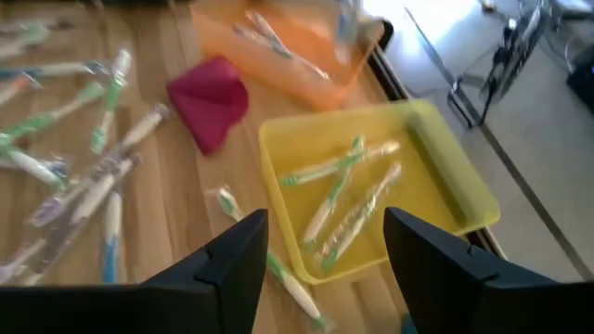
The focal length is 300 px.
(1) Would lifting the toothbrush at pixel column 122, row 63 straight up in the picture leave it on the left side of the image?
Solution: yes
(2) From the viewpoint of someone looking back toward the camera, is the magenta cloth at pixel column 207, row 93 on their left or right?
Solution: right
